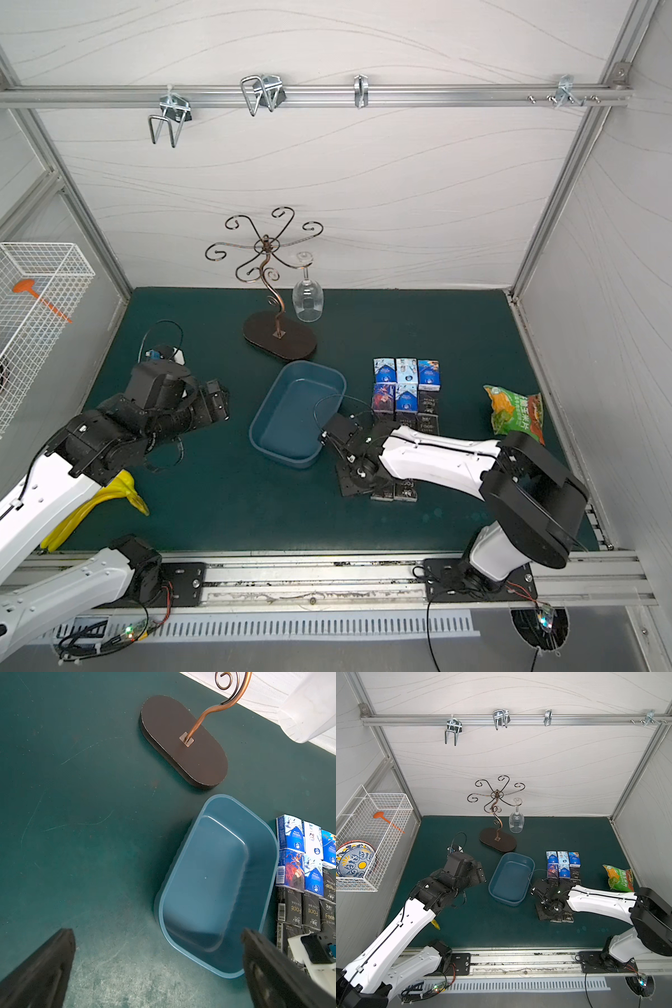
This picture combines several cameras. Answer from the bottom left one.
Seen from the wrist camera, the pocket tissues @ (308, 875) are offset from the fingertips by 31 centimetres right.
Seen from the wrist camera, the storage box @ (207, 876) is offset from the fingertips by 9 centimetres right.
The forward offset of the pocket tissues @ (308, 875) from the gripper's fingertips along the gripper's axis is 25 centimetres.
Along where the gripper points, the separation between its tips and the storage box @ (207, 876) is 21 centimetres.
